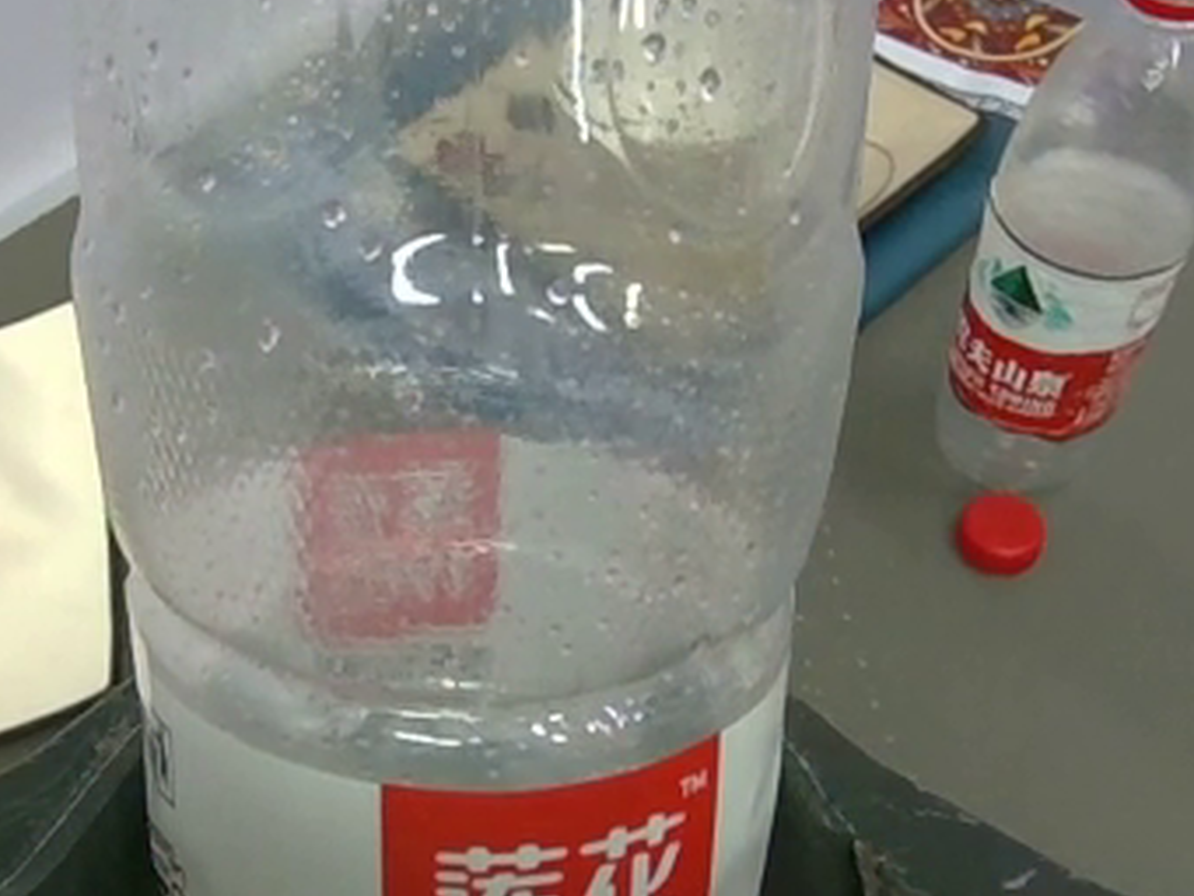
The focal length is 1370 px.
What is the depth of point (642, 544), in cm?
9.1
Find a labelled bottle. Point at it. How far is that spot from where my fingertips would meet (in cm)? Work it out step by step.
Where the fingertips would meet: pixel (457, 682), depth ≈ 14.9 cm
Labelled bottle: pixel (1104, 187), depth ≈ 42.5 cm
Ahead = object depth - fingertip depth = 42.5 - 14.9 = 27.6 cm
Right of the fingertips ≈ 20.4 cm
Down from the fingertips ≈ -11.9 cm
Total distance = sqrt(ahead^2 + right^2 + down^2) = sqrt(27.6^2 + 20.4^2 + (-11.9)^2) = 36.3 cm
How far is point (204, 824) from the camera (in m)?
0.098
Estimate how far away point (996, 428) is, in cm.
51.4
